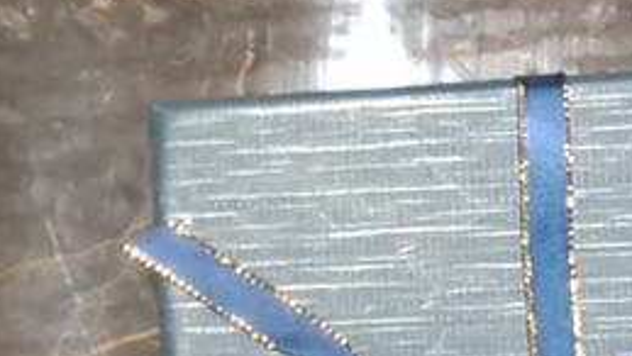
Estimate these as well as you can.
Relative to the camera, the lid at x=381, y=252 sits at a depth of 21.3 cm.
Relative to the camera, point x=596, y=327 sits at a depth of 20.9 cm.
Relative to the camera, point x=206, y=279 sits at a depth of 21.4 cm.
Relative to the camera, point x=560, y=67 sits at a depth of 24.8 cm.
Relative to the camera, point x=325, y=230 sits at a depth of 21.4 cm.
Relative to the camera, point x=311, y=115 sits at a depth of 21.6 cm.
